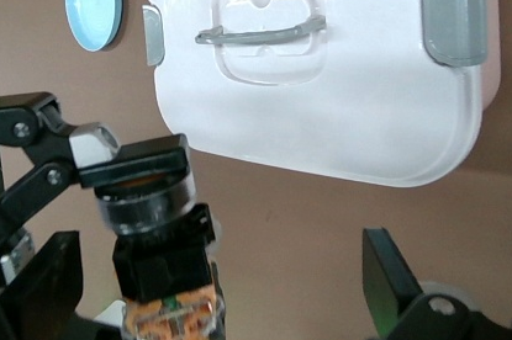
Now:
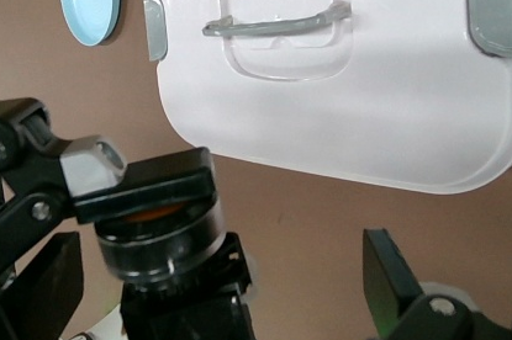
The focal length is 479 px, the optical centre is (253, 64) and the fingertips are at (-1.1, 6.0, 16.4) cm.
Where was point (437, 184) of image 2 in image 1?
[395, 177]
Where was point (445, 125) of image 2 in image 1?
[404, 125]
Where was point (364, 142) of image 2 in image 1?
[335, 140]
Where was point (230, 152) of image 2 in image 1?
[219, 150]
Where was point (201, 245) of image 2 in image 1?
[175, 206]
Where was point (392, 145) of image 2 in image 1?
[358, 143]
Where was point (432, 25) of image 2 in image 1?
[393, 37]
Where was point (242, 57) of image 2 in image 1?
[231, 63]
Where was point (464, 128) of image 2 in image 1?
[420, 128]
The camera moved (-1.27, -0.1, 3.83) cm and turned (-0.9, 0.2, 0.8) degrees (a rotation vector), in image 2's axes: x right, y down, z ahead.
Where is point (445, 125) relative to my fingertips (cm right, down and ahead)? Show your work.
Same point in image 1: (404, 125)
Lens distortion: small
Without the rotation = (404, 125) rotated by (0.9, -0.2, -0.8) degrees = (403, 115)
Parallax in x = 403 − 445 = -42 px
Pixels from centre = 403 − 253 = 150 px
Depth = (focal length × move right − pixels from centre × move ahead) ÷ parallax = (479 × (-1.27) − 150 × 3.83) ÷ (-42) = (-608.33 − 574.5) ÷ (-42) = -1182.83 ÷ (-42) = 28.2 cm
Right of the camera = (x − centre x) × depth ÷ focal length = (445 − 253) × 28.2 ÷ 479 = 11.3 cm
Down from the camera = (y − centre y) × depth ÷ focal length = (125 − 64) × 28.2 ÷ 479 = 3.6 cm
Offset = (right, down, depth) − fingertips = (11.3, 3.6, 28.2) − (-1.1, 6.0, 16.4) = (12.4, -2.4, 11.8) cm
Would closing now pinch that exact spot? no
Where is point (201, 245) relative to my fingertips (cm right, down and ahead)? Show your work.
Same point in image 1: (175, 206)
Lens distortion: small
Without the rotation = (175, 206) rotated by (0.9, -0.2, -0.8) degrees = (176, 199)
Parallax in y = 199 − 245 = -46 px
Pixels from centre = 199 − 64 = 135 px
Depth = (focal length × move down − pixels from centre × move ahead) ÷ parallax = (479 × (-0.1) − 135 × 3.83) ÷ (-46) = (-47.9 − 517.05) ÷ (-46) = -564.95 ÷ (-46) = 12.3 cm
Right of the camera = (x − centre x) × depth ÷ focal length = (201 − 253) × 12.3 ÷ 479 = -1.3 cm
Down from the camera = (y − centre y) × depth ÷ focal length = (245 − 64) × 12.3 ÷ 479 = 4.6 cm
Offset = (right, down, depth) − fingertips = (-1.3, 4.6, 12.3) − (-1.1, 6.0, 16.4) = (-0.2, -1.4, -4.1) cm
Would closing now pinch that exact spot? maybe
